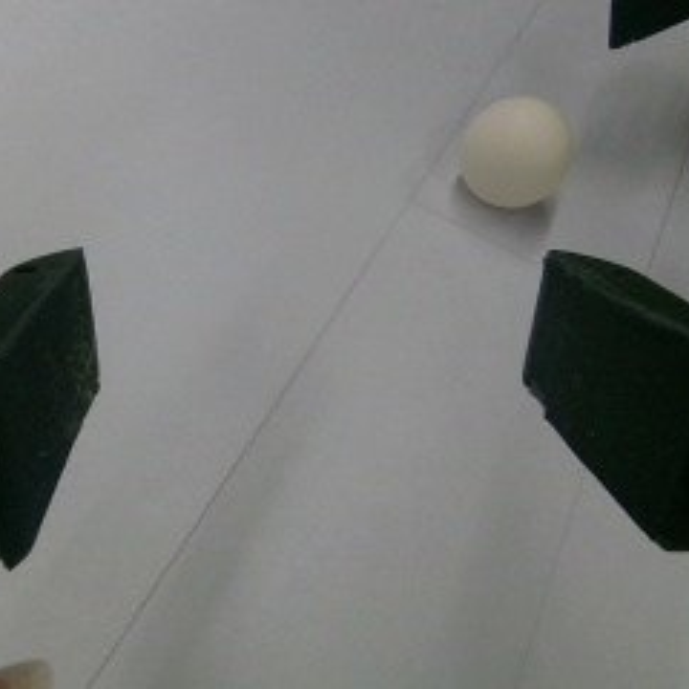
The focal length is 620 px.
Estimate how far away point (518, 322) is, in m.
0.218
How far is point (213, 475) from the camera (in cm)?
17.7
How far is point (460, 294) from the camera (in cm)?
22.2
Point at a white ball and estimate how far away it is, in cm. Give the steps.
Location: (515, 136)
Opposite edges: (463, 152), (569, 152)
Span in pixels = 569 - 463 = 106 px
Real span ~ 3.6 cm
Distance = focal length * real span / span in pixels = 620 * 3.6 / 106 = 21.1 cm
